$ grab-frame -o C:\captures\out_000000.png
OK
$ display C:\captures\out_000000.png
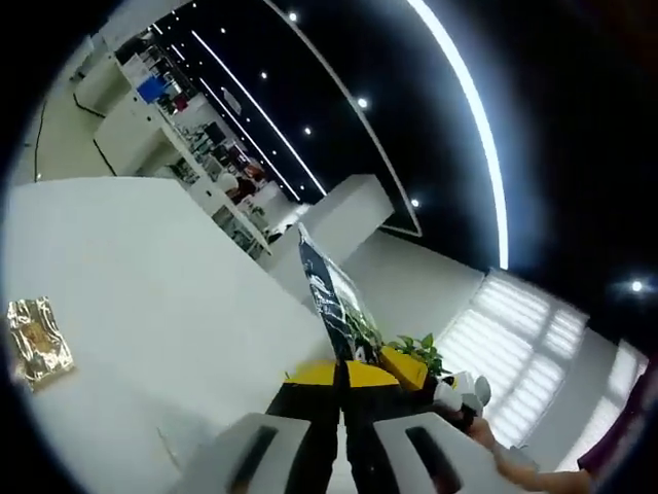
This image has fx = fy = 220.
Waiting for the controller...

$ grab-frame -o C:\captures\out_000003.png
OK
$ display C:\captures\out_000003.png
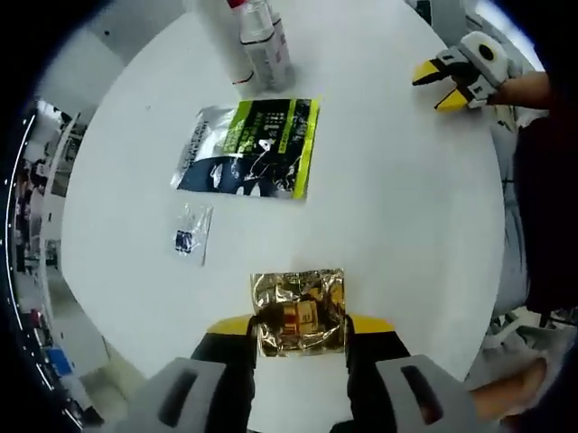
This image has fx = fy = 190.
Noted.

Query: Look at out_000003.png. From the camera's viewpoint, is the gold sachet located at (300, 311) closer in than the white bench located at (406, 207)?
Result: Yes
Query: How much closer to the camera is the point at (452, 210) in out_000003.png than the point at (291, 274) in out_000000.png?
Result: 278 centimetres
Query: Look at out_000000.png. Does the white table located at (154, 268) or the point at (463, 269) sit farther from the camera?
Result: The point at (463, 269)
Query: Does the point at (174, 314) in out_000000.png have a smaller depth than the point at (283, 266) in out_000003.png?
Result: No
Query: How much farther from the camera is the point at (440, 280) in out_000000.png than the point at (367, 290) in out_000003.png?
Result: 273 centimetres
